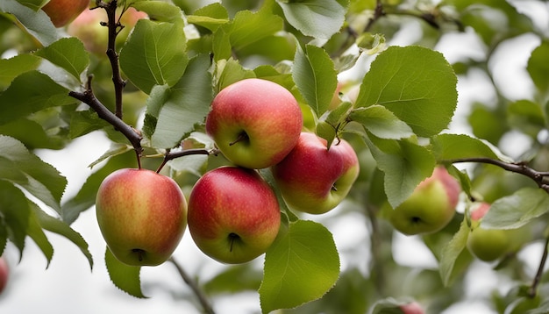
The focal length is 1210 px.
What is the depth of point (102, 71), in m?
1.233
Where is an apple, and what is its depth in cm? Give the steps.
Location: (140, 216)
Edge pixels: (124, 168), (159, 264)
Apparent span = √((159 - 124)² + (264 - 168)²) = 102 px
Actual span ≈ 7.9 cm
Distance from the camera = focal length · actual span / apparent span = 1210 · 7.9 / 102 = 93.7 cm
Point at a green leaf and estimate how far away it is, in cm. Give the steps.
Location: (412, 88)
Edge pixels: (371, 67), (454, 109)
Apparent span = √((454 - 371)² + (109 - 67)²) = 93 px
Actual span ≈ 7.3 cm
Distance from the camera = focal length · actual span / apparent span = 1210 · 7.3 / 93 = 95.0 cm
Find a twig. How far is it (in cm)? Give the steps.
Location: (185, 153)
Edge pixels: (156, 169), (216, 148)
Apparent span = √((216 - 156)² + (169 - 148)²) = 64 px
Actual span ≈ 5.0 cm
Distance from the camera = focal length · actual span / apparent span = 1210 · 5.0 / 64 = 94.5 cm
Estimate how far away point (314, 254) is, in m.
0.995
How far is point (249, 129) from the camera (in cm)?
92.3
